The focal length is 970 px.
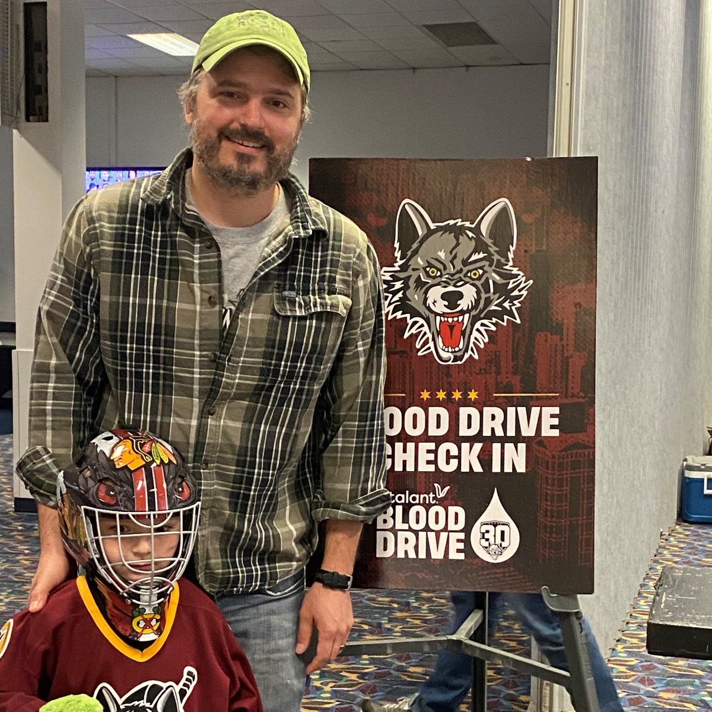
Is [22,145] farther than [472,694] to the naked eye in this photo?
Yes

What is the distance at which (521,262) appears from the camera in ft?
6.29

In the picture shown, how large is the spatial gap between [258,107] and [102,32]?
8625mm

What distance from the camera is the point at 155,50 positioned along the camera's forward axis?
1014 centimetres

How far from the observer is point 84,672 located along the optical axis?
1348 mm

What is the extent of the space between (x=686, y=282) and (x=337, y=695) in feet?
11.9

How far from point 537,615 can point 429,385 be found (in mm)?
899

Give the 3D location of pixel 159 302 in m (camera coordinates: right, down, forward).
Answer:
(-0.31, -0.08, 1.54)

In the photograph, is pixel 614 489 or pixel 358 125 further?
pixel 358 125

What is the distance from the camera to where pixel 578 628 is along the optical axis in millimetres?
1917

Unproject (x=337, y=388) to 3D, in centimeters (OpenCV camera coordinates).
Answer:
(-3, 6, 166)

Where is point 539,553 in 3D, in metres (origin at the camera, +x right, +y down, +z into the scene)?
(0.36, 0.39, 1.91)

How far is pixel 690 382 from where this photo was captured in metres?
6.19

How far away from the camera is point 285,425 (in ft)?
5.21

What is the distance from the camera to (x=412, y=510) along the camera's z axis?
1918 mm

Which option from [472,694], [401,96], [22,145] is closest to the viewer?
[472,694]

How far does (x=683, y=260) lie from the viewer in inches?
216

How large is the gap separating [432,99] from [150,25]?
313 cm

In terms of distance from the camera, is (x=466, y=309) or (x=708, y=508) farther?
(x=708, y=508)

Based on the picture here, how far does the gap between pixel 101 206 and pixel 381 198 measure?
592 millimetres

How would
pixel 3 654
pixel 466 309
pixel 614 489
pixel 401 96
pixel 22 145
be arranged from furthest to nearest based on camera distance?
pixel 401 96 → pixel 22 145 → pixel 614 489 → pixel 466 309 → pixel 3 654

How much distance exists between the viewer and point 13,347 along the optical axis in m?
10.1

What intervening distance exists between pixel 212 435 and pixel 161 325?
0.19 meters
